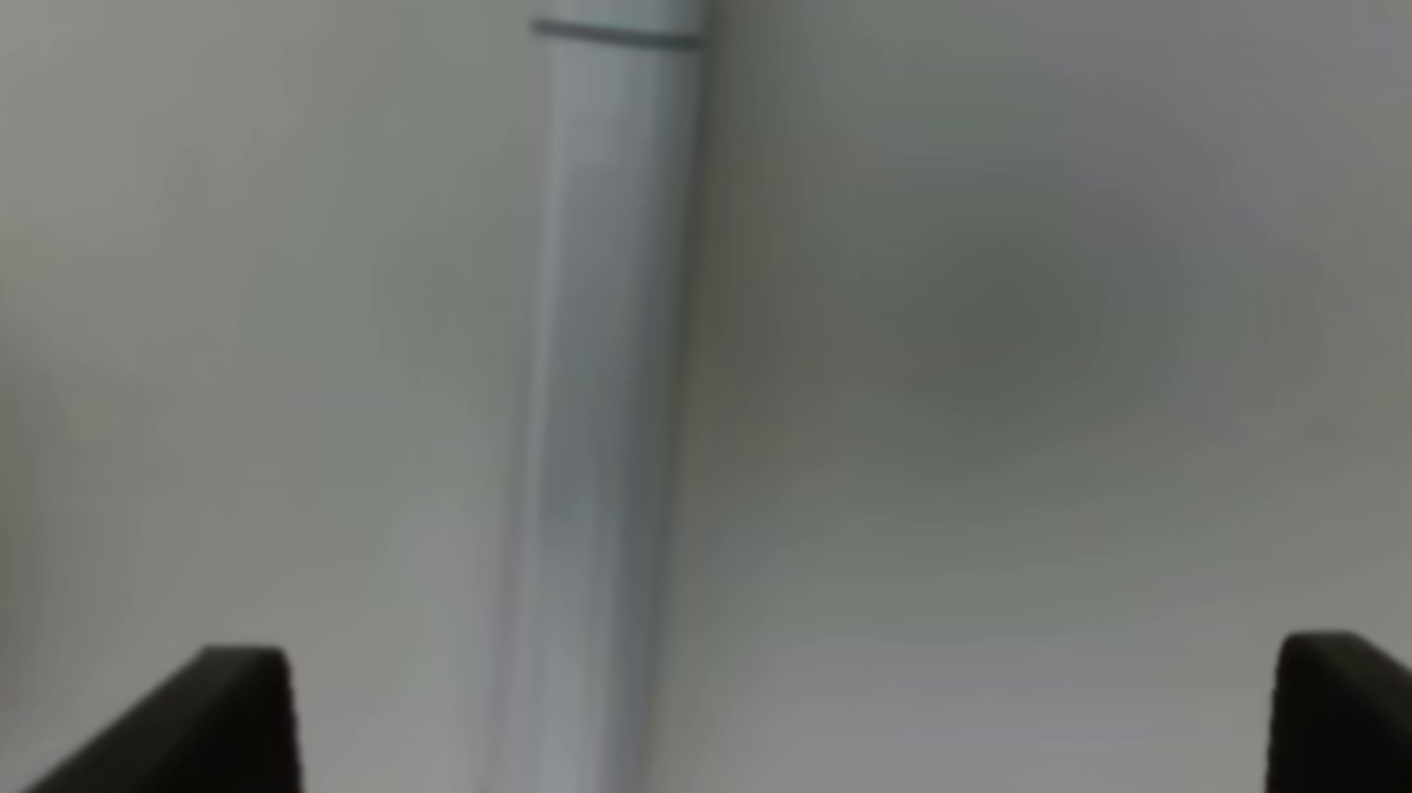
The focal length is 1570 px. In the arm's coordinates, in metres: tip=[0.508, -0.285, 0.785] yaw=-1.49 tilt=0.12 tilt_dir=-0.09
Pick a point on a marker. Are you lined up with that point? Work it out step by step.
Marker: at (593, 418)
Going straight down, the gripper lands at: (761, 476)
Error right in the image ≈ -0.017 m
Error up in the image ≈ 0.010 m
Image right, in the arm's axes = (cos(yaw), sin(yaw)) = (cos(-1.49), sin(-1.49)) = (0.081, -0.997)
Image up, in the arm's axes = (-sin(yaw), cos(yaw)) = (0.997, 0.081)
Move = error right × image right + error up × image up = -0.017 × (0.081, -0.997) + 0.010 × (0.997, 0.081) = (0.009, 0.018) m
New position = tip + move = (0.508, -0.285) + (0.009, 0.018) = (0.517, -0.267) m
Distance to move = √(0.009² + 0.018²) = 0.02012 m
Lined up (within 0.02 m)? 0.02012 ≥ 0.02, so no
